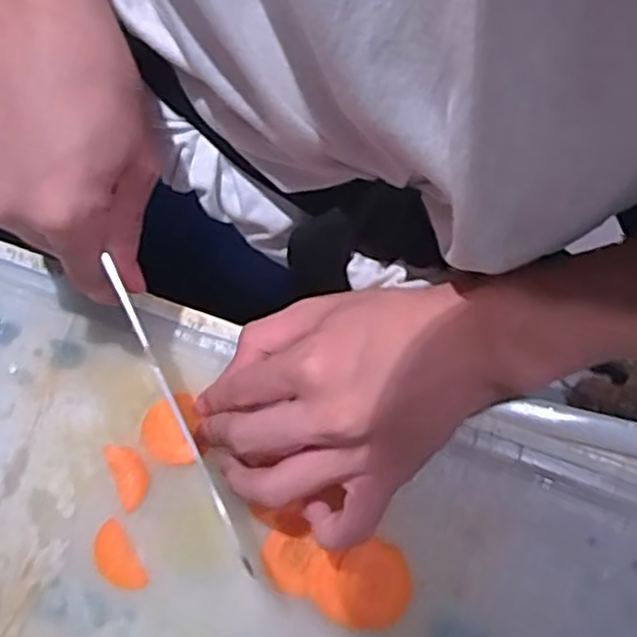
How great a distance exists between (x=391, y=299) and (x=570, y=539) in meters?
0.144

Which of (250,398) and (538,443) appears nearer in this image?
(250,398)

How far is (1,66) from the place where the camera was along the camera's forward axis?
0.873ft

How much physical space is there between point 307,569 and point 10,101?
0.230 meters

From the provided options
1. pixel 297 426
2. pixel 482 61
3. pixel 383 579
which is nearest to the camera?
pixel 482 61

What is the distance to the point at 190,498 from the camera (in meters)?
0.345

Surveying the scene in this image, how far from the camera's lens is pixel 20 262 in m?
0.371

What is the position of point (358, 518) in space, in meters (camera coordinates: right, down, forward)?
(0.016, 0.079, 0.296)

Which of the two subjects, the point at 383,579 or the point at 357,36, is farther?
the point at 383,579

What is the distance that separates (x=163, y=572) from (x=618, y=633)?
0.206m

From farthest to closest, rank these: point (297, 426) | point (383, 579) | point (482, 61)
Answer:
1. point (383, 579)
2. point (297, 426)
3. point (482, 61)

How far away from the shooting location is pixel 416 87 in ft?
0.809

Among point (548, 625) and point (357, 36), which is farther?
point (548, 625)

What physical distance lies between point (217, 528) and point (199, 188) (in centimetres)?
15.9

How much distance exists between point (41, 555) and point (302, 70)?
0.798 ft

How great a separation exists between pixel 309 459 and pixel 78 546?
122 millimetres

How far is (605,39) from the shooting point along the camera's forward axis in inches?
7.74

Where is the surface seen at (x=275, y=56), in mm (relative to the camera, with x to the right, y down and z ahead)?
(-17, -101, 275)

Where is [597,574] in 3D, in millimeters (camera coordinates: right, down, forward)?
(128, 117, 346)

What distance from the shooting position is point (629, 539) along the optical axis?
351 mm

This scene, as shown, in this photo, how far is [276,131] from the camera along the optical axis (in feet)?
0.962

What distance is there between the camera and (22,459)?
0.347 metres

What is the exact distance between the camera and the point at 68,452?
348 mm
